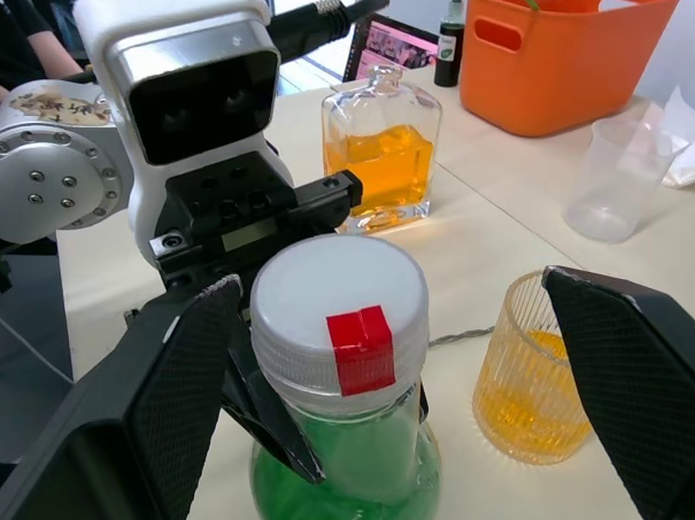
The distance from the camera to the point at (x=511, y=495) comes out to 25.1 cm.
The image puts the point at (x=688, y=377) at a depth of 6.0 cm.
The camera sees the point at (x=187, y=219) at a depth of 13.8 cm.
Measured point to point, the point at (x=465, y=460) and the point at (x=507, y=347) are 8.2 cm apart.
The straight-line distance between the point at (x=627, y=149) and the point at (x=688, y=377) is 38.4 cm.
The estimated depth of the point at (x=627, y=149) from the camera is 37.4 cm.
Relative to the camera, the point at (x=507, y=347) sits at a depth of 23.3 cm.
